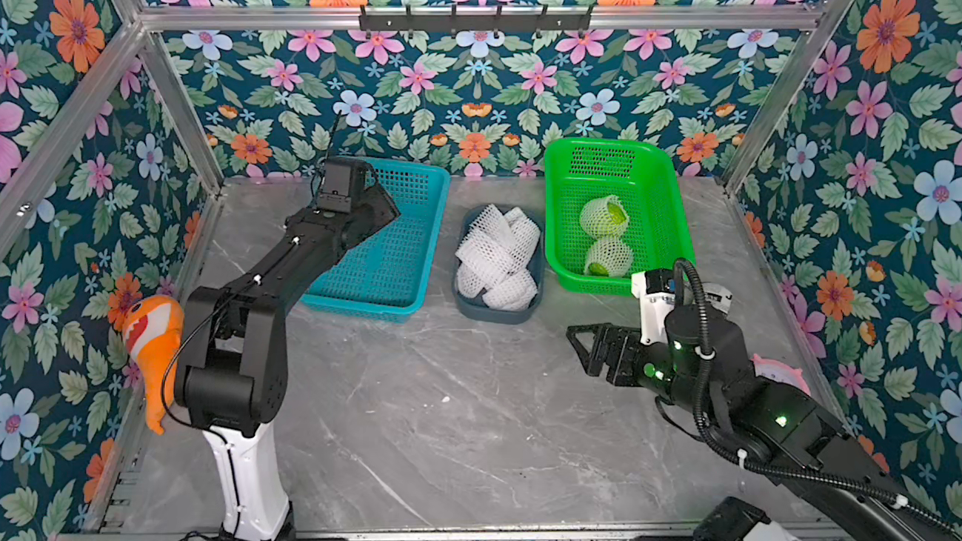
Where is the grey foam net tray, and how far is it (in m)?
(535, 266), 1.054 m
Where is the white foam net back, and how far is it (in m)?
(495, 254), 1.035 m
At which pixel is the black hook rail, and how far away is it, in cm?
(409, 21), 93.2 cm
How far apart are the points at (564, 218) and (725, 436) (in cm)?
66.7
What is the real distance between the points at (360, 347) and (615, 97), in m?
0.70
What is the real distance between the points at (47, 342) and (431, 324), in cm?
58.8
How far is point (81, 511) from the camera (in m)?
0.83
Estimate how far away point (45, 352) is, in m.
0.77
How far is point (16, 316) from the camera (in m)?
0.72
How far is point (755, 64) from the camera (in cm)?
103.9
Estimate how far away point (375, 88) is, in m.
1.08
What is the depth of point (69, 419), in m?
0.82
